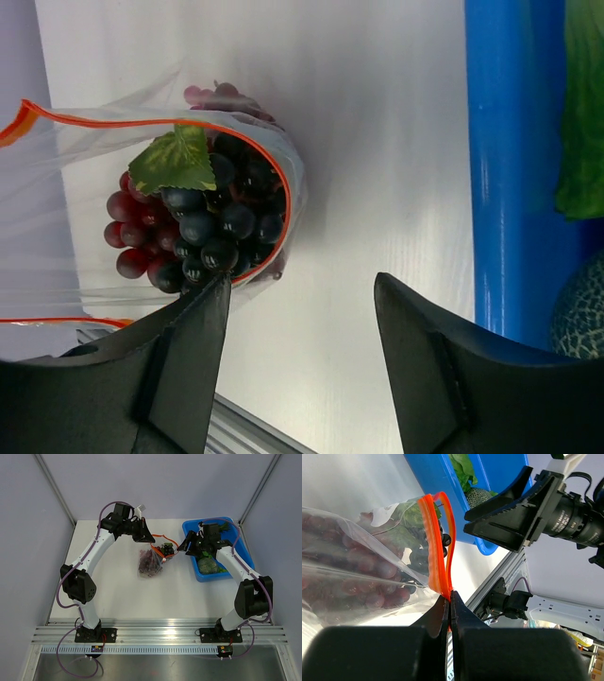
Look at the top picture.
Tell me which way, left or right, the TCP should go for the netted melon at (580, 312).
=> right
